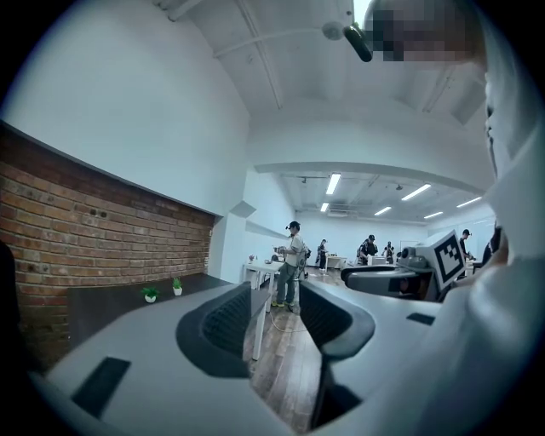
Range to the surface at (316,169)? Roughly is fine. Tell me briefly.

About 151 cm from the camera.

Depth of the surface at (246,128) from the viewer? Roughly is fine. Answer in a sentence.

I'd estimate 168 cm.

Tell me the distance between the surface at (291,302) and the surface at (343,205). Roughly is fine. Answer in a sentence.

The distance is about 472 cm.

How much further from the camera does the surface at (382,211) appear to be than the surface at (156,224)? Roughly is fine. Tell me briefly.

About 365 cm further away.

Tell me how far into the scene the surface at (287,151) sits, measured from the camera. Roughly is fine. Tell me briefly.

146 cm, roughly.

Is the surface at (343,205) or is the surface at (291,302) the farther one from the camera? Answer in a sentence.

The surface at (343,205) is further.

